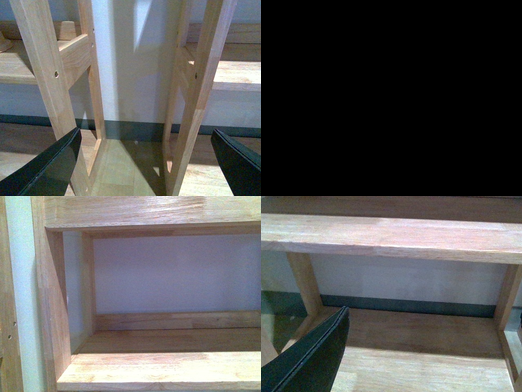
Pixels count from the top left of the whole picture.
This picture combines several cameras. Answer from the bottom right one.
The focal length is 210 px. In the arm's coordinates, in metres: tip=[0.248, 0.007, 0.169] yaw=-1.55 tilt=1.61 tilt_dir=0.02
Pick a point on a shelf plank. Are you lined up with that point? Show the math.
Shelf plank: pixel (416, 236)
Going straight down, the gripper lands at: (430, 382)
Error right in the picture ≈ -0.008 m
Error up in the picture ≈ 0.207 m
Picture right, in the arm's axes = (cos(yaw), sin(yaw)) = (cos(-1.55), sin(-1.55)) = (0.021, -1.000)
Picture up, in the arm's axes = (-sin(yaw), cos(yaw)) = (1.000, 0.021)
Move = error right × picture right + error up × picture up = -0.008 × (0.021, -1.000) + 0.207 × (1.000, 0.021) = (0.207, 0.012) m
Goal = tip + move = (0.248, 0.007) + (0.207, 0.012) = (0.455, 0.019) m
Length of the move = √(0.207² + 0.012²) = 0.207 m
Lined up (within 0.02 m)? 0.207 ≥ 0.02, so no
